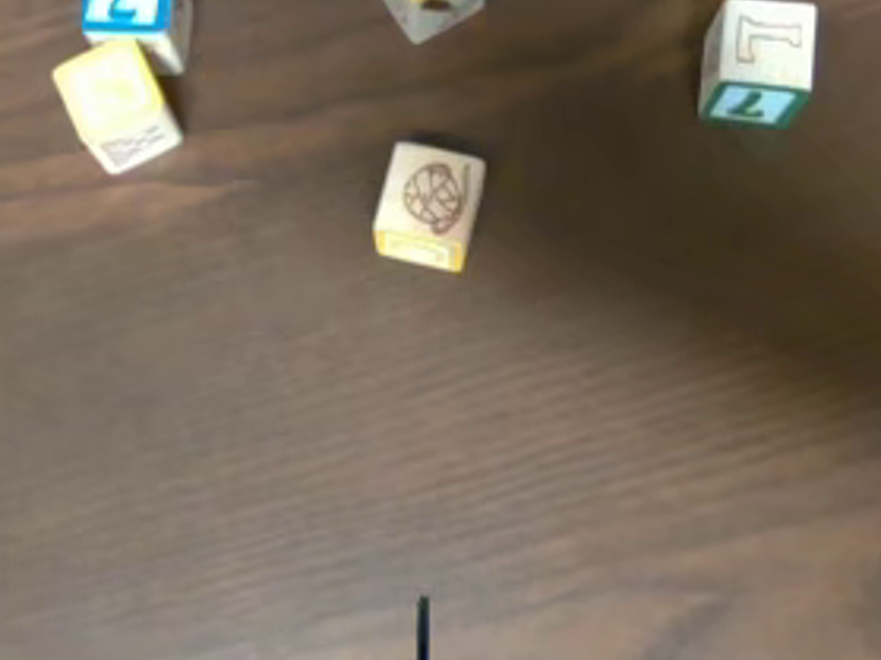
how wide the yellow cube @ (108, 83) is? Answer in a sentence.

Edge to edge, the yellow cube @ (108, 83) spans 30 millimetres.

